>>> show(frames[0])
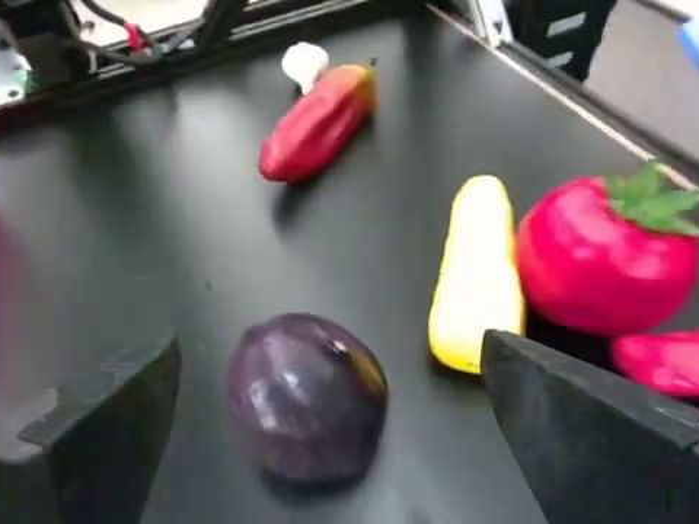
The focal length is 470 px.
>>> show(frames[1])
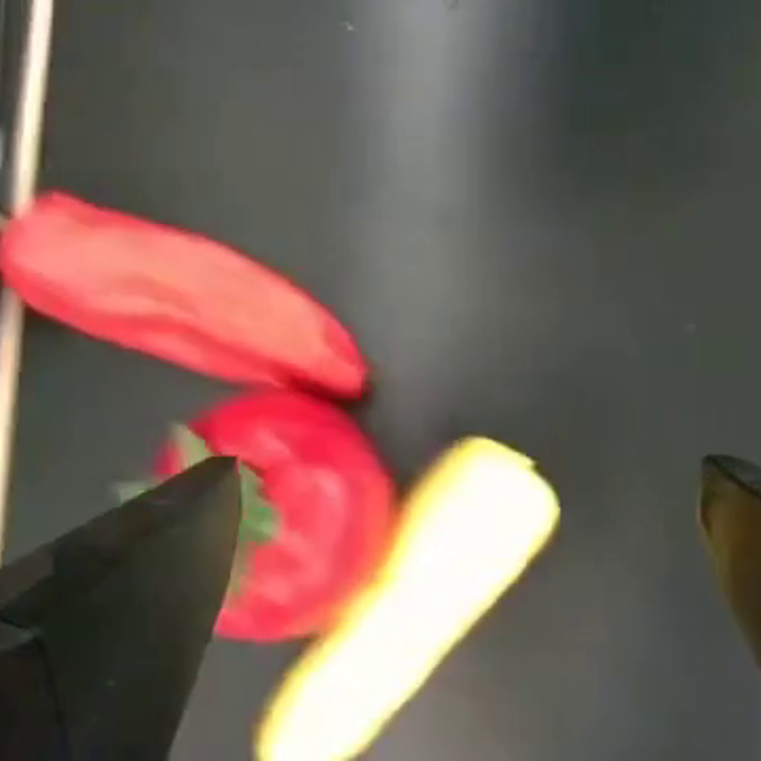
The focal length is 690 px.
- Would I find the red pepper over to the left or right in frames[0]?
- Right
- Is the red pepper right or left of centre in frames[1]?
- Left
